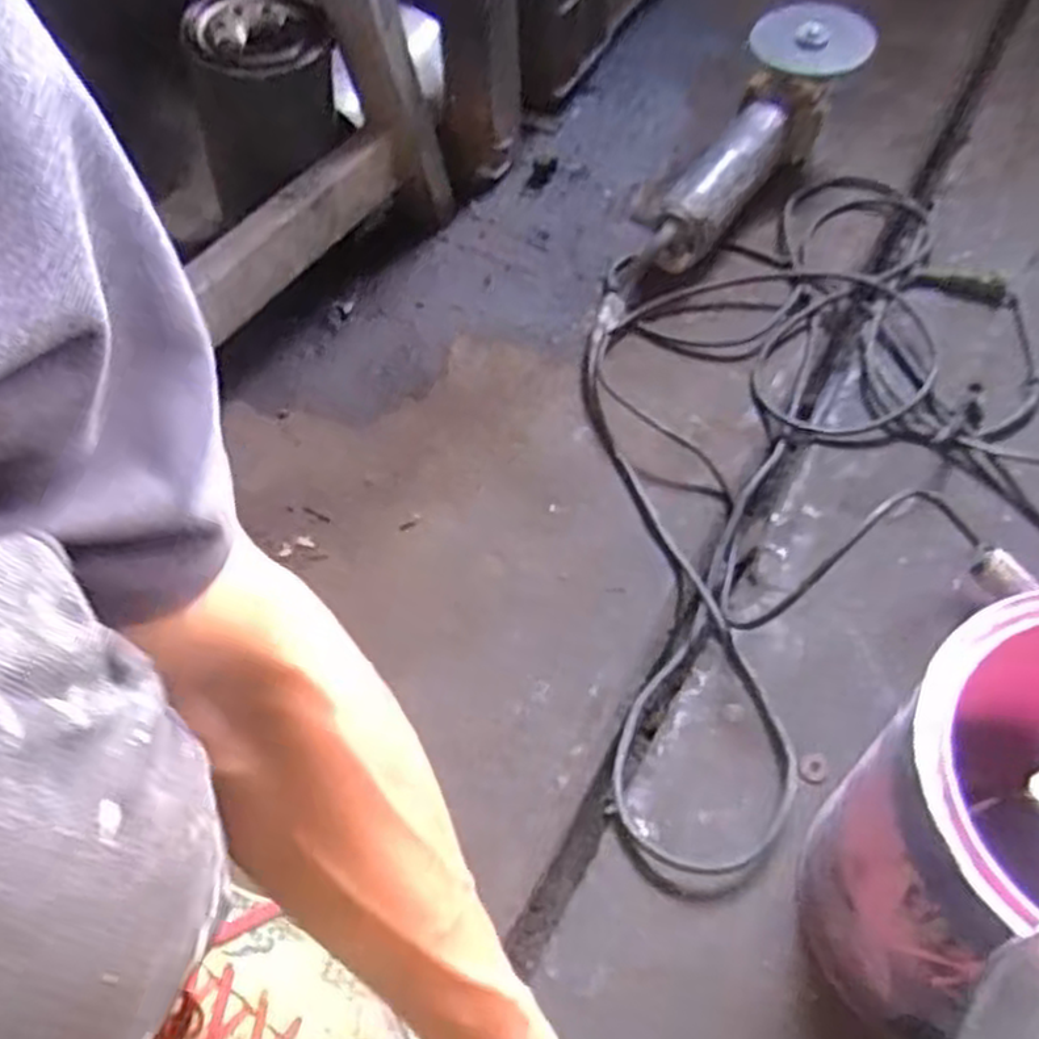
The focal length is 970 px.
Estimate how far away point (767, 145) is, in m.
0.803
